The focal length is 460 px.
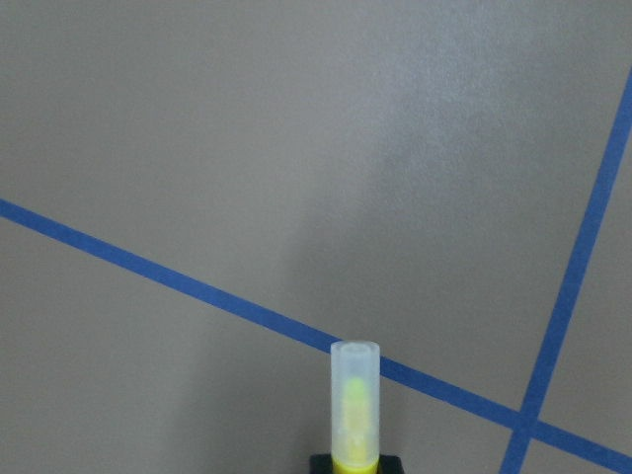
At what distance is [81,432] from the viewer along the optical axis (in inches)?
10.52

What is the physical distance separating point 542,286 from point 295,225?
14.4 centimetres

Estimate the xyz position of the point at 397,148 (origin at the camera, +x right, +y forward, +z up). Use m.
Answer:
(0.048, 0.271, 0.052)

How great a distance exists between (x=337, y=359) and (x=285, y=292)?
102 mm

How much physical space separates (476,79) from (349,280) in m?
0.14

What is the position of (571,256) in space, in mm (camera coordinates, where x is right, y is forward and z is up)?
(143, 255, -12)

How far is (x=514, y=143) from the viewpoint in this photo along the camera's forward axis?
26.6 centimetres

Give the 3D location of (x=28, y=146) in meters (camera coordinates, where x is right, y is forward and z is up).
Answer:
(-0.185, 0.292, 0.057)

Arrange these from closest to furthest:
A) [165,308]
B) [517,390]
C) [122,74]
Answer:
1. [517,390]
2. [165,308]
3. [122,74]

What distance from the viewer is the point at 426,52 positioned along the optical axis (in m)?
0.28

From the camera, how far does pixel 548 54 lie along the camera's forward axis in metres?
0.27

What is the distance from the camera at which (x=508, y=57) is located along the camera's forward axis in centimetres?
27.2

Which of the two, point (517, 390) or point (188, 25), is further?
point (188, 25)

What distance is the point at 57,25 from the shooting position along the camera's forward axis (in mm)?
300

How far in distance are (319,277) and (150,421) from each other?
0.422 ft

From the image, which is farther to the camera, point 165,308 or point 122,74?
point 122,74

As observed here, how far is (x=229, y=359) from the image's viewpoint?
26.5 centimetres

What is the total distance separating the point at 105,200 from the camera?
283mm

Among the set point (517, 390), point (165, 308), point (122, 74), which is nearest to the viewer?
point (517, 390)

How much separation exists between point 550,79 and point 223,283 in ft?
0.75

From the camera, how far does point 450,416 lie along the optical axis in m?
0.25

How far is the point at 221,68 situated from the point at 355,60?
0.275ft
